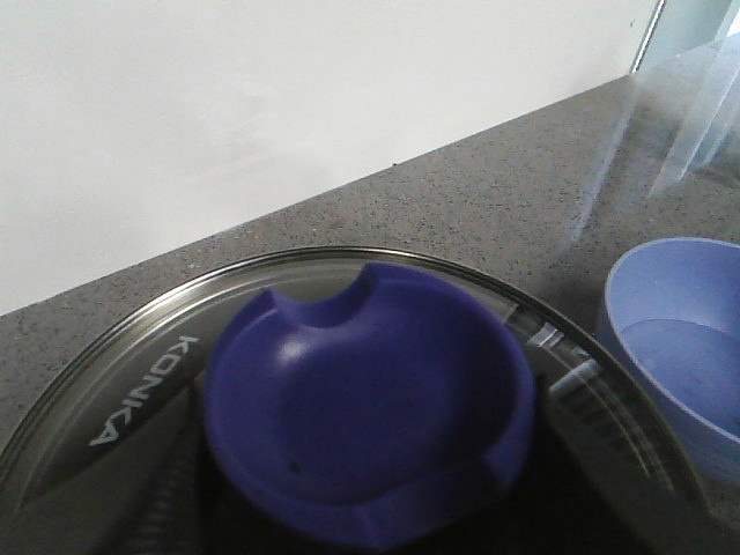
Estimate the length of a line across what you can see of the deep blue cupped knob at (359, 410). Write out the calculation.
Real size: about 5.6 cm
Opposite edges: (212, 450), (527, 366)
Size in the image = sqrt((527 - 212)^2 + (450 - 366)^2) = 326 px
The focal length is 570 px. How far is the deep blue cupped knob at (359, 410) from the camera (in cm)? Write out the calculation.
Distance = focal length * real size / size in the image = 570 * 5.6 / 326 = 9.8 cm
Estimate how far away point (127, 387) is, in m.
0.15
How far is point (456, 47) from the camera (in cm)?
46.6
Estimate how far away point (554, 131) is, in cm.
56.2
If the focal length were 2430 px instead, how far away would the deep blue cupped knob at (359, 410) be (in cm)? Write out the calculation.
Distance = focal length * real size / size in the image = 2430 * 5.6 / 326 = 41.7 cm
